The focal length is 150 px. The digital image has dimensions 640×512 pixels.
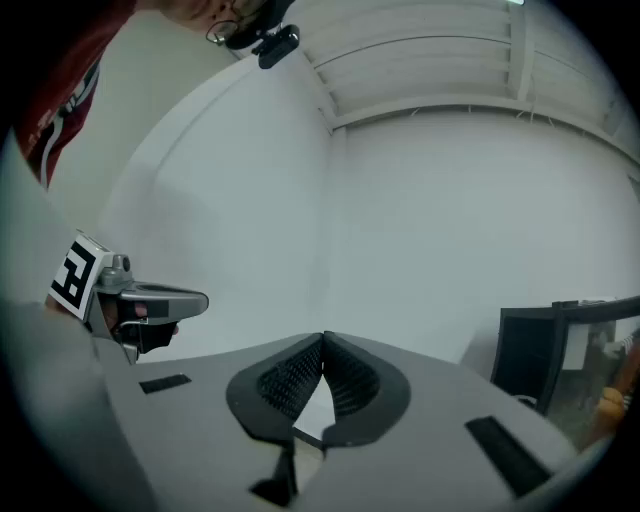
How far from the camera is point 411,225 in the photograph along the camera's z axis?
835 mm

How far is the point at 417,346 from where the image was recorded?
69.3cm

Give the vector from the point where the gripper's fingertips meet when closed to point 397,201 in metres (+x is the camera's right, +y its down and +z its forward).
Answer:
(0.501, -0.398, 0.789)

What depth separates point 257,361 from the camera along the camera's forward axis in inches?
2.49

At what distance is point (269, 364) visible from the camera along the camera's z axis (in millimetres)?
62

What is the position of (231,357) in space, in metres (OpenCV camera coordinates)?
(-0.047, 0.054, 0.063)

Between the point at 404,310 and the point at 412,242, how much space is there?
1.311 feet

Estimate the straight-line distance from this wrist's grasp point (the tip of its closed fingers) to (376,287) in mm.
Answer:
836

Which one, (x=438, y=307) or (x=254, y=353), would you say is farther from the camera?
(x=438, y=307)

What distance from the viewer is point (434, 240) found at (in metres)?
0.76

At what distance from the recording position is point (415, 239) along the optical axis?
0.81 m

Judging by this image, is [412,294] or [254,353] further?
[412,294]

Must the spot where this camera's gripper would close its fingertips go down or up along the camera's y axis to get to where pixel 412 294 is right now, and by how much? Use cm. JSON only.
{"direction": "down", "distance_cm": 17.5}

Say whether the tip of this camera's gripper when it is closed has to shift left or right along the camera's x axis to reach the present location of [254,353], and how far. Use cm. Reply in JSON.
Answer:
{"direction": "left", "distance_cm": 3.0}

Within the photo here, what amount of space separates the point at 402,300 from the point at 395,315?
0.314ft

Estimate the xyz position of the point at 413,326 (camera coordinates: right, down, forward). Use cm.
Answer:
(51.9, 40.8, 73.0)

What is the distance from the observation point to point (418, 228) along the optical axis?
815 mm

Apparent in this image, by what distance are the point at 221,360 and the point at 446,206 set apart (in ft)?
3.73

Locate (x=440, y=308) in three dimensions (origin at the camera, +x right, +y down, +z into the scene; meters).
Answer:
(0.663, 0.303, 0.690)

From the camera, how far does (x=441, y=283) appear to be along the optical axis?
71.3 cm

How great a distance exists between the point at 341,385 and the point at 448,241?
0.99 meters

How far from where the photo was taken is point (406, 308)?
2.517 ft

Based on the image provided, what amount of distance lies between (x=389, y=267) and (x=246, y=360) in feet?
2.96

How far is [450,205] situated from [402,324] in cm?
78.3

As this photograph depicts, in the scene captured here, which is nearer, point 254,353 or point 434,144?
point 254,353
